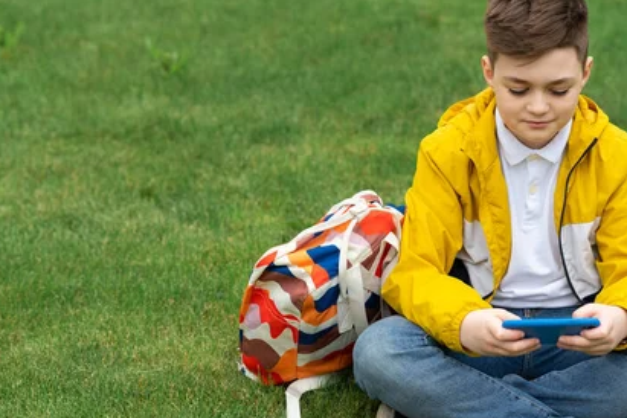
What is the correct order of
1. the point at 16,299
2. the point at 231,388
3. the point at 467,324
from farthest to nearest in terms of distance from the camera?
the point at 16,299 > the point at 231,388 > the point at 467,324

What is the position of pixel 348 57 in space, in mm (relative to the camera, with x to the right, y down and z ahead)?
(220, -950, 7970)

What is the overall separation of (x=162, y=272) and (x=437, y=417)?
5.91ft

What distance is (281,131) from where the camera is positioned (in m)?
6.89

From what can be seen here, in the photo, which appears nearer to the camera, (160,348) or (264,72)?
(160,348)

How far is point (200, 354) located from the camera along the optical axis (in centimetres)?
440

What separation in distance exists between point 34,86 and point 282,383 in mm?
4095

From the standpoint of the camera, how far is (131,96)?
24.5ft

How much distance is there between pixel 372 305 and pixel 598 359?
783 millimetres

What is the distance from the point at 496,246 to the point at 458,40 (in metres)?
4.66

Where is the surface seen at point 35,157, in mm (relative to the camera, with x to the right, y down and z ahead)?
(-1441, -265, 6612)

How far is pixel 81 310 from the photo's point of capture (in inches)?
189

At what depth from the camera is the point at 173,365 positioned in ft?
14.1

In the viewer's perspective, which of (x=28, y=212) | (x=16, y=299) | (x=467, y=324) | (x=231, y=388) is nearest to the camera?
(x=467, y=324)

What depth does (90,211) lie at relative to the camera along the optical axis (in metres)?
5.87

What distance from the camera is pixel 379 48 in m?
8.14

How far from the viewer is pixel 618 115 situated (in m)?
6.96

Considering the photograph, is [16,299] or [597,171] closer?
[597,171]

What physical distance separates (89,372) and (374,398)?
984mm

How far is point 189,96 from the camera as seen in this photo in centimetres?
747

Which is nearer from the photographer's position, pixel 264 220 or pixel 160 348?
pixel 160 348

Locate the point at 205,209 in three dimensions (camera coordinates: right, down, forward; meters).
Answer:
(-0.50, 0.00, 5.87)

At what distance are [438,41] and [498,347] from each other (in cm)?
504
